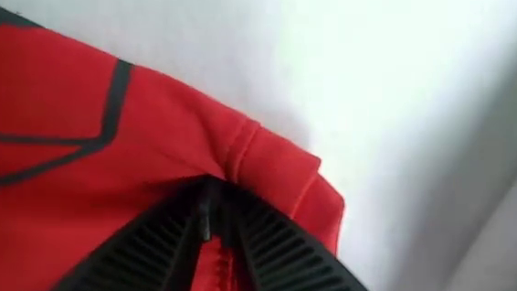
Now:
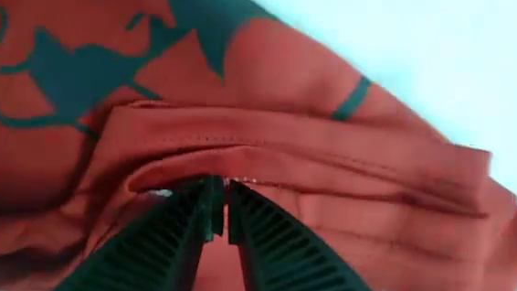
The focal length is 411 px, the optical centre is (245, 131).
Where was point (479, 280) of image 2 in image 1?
hidden
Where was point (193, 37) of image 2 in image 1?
out of view
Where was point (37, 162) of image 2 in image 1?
out of view
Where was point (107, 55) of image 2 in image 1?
out of view
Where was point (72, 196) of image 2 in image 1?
out of view
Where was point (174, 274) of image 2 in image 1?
on the gripper
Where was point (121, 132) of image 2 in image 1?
out of view
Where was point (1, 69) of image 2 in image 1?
out of view
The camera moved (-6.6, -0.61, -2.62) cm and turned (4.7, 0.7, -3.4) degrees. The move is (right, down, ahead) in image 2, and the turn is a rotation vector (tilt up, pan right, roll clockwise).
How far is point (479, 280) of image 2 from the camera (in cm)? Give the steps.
In image 1: hidden, so can't triangulate
Depth by eye ≈ 14.0 cm
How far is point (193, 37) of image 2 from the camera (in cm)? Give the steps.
In image 1: out of view, so can't triangulate
Depth by eye ≈ 12.4 cm
